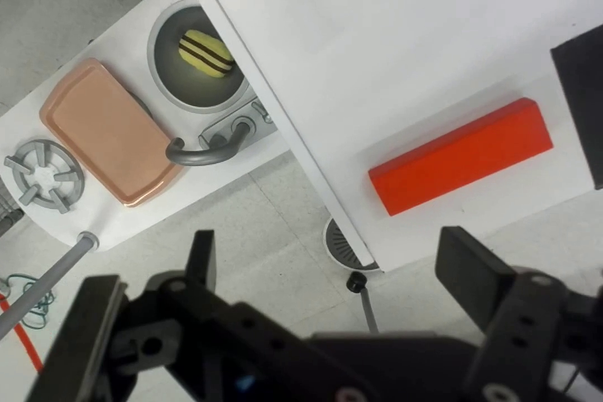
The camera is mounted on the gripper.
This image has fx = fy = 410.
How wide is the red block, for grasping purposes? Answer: Around 3.1 centimeters.
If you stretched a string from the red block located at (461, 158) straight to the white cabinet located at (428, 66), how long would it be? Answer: Around 5.4 centimeters.
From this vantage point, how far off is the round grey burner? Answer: Around 71.7 centimeters.
